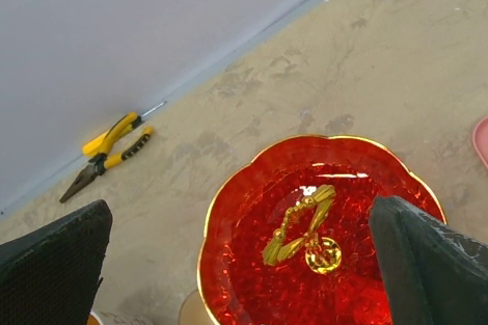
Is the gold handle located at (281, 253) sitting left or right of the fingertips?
right

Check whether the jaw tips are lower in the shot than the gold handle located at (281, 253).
no

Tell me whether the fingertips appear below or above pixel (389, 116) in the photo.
below

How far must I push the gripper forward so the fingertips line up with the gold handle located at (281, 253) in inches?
1.2

